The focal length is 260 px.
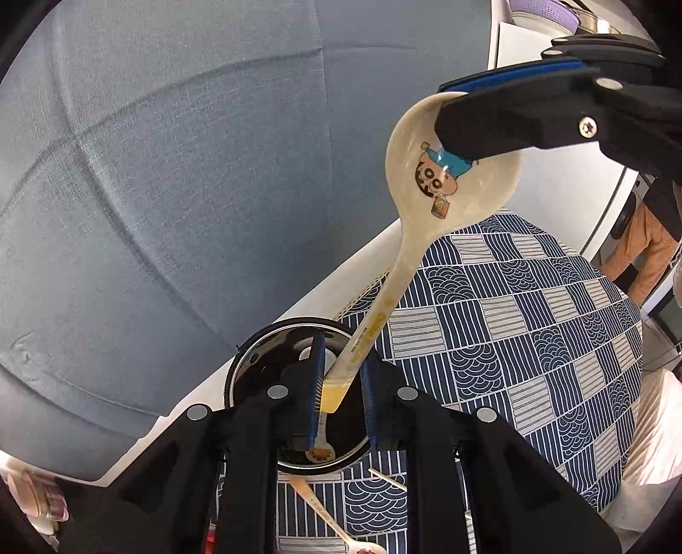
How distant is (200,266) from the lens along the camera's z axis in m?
0.211

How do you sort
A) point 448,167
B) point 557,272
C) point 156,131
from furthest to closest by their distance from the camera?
point 557,272, point 156,131, point 448,167

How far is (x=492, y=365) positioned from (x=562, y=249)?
1.274ft

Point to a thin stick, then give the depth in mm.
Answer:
(388, 479), 222 mm

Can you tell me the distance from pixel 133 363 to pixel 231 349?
13.9 cm

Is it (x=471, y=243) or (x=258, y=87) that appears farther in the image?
(x=471, y=243)

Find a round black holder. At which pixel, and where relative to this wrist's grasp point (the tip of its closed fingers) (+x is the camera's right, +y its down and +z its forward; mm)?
(255, 362), offset (-59, 26, 43)

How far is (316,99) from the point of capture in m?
0.203

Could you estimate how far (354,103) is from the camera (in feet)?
0.779

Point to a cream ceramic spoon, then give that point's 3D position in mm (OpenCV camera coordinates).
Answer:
(430, 200), at (27, -22, 71)

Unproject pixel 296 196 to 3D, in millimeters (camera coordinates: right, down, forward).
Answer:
(-44, -83, 258)

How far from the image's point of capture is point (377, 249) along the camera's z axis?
44.7cm

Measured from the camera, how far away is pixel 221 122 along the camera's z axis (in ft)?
0.509

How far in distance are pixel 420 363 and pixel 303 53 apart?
1.203 feet

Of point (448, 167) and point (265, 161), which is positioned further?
point (265, 161)

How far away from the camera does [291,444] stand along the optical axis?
0.068 m

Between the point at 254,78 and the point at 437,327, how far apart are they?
360 mm

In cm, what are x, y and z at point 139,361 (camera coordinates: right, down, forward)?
(-20.2, 8.5, 19.7)

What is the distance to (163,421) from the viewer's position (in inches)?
10.14

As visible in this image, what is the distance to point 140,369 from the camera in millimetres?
202
